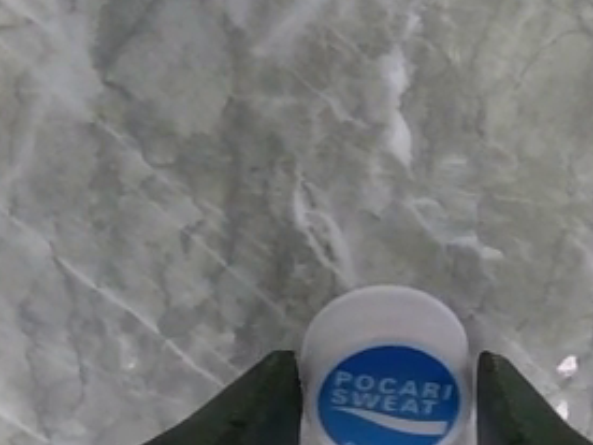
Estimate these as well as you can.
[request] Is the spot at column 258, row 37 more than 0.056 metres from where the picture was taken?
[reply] Yes.
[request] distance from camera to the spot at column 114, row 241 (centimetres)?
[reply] 14.9 centimetres.
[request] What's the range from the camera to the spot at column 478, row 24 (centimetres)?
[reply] 12.9 centimetres.
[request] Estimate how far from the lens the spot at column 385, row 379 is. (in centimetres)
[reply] 13.8 centimetres.
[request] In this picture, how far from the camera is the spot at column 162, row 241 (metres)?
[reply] 0.148 metres.
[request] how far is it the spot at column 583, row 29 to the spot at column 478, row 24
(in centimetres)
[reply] 1.6 centimetres.
